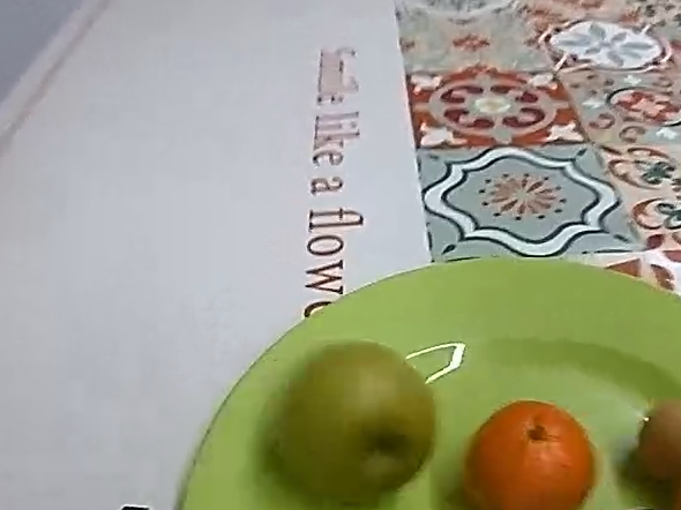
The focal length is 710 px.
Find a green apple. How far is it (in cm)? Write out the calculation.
Pixel: (356, 419)
Endpoints: (297, 491), (407, 362)
Apparent size = sqrt((407 - 297)**2 + (491 - 362)**2) = 170 px
Physical size ~ 5.2 cm
Depth = focal length * physical size / apparent size = 710 * 5.2 / 170 = 21.7 cm
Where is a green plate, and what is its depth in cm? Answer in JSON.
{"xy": [628, 309], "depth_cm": 26.6}
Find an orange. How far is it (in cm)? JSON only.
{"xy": [531, 465], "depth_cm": 20.0}
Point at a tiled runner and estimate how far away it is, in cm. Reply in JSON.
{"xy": [581, 44], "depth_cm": 47.4}
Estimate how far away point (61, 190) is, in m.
0.370
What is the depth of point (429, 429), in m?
0.210
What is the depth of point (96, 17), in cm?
56.3
